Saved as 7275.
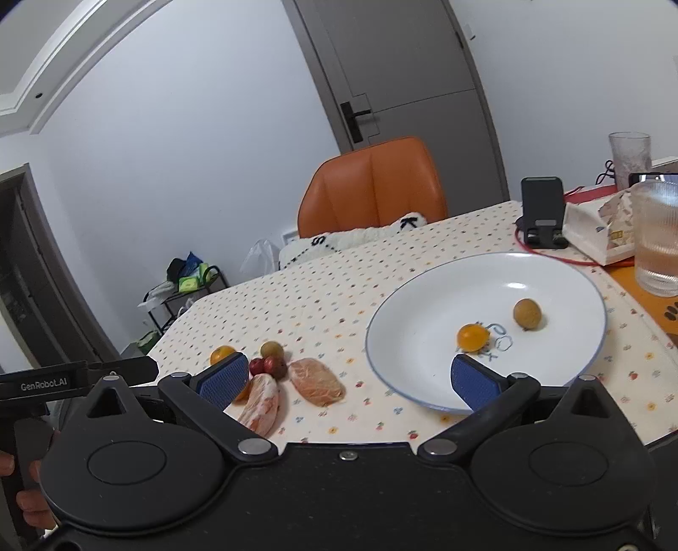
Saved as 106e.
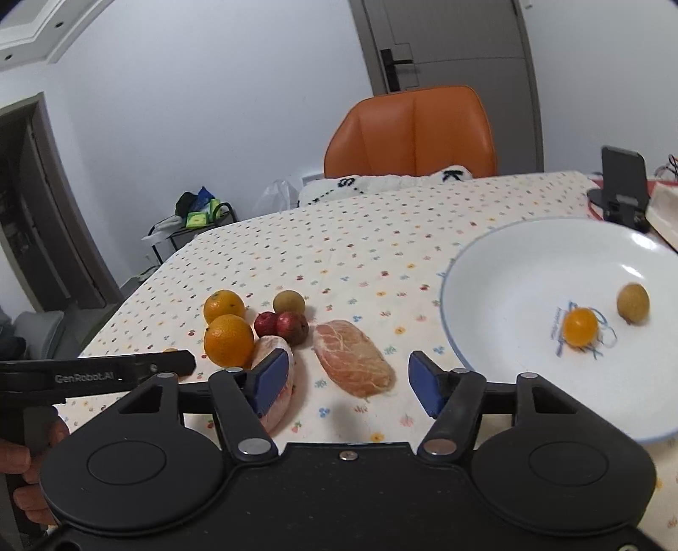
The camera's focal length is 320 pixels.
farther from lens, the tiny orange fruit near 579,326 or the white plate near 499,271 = the white plate
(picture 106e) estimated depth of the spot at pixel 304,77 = 1411 millimeters
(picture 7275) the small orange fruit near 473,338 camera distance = 238 millimeters
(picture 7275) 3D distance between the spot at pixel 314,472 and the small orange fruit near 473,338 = 217 millimeters
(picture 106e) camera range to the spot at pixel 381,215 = 411 millimeters
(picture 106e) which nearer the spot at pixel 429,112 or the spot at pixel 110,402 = the spot at pixel 110,402
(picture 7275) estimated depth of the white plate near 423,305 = 314 millimeters
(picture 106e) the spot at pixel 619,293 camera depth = 159 millimeters
